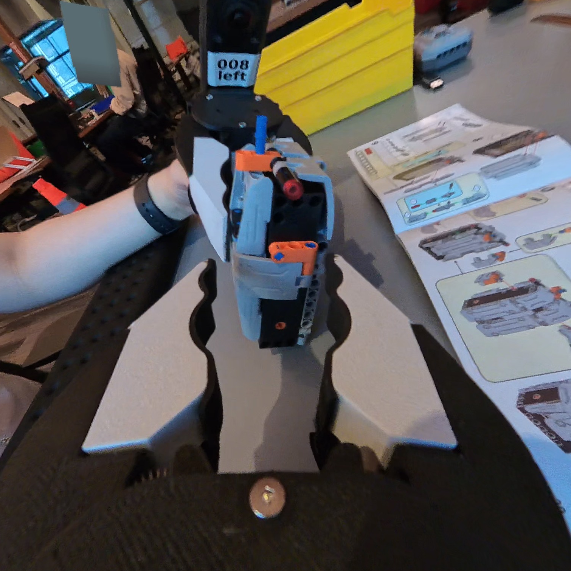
The range from the camera to the model located at (279, 276) is 14.2 centimetres.
Checking the open instruction booklet located at (499, 276) against the yellow bin located at (342, 72), the one with less depth is the open instruction booklet.
The camera is separated from the spot at pixel (478, 63) by 40.2 centimetres.
